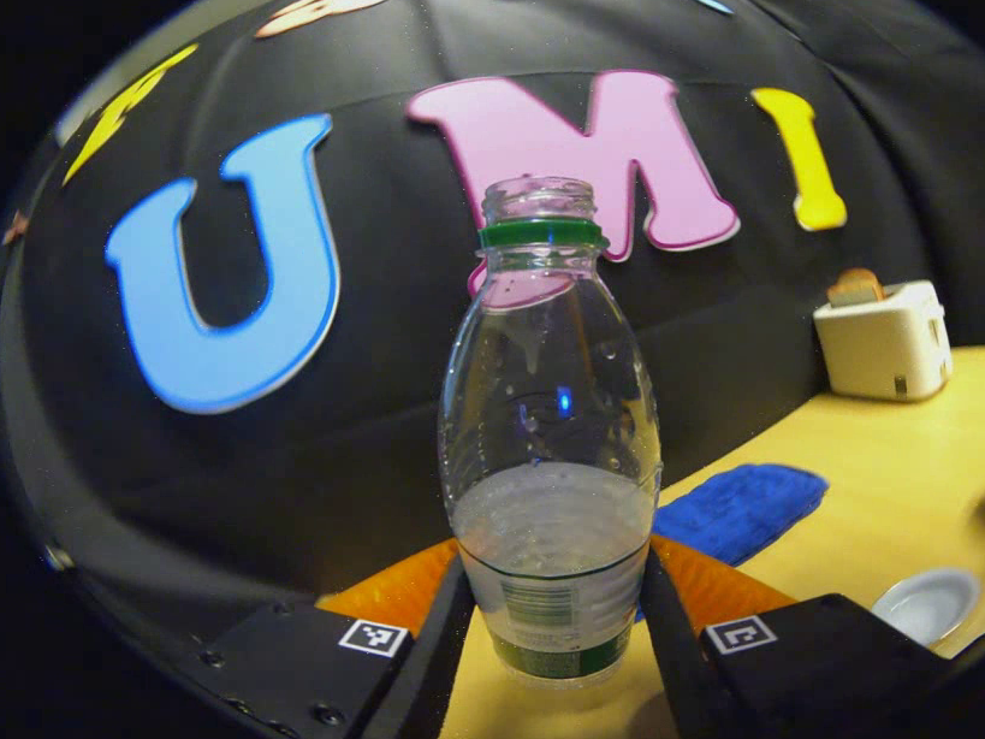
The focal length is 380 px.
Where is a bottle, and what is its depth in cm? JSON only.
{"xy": [547, 411], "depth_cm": 8.3}
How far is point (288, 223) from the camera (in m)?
0.282
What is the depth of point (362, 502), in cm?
33.8
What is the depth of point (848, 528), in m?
0.244
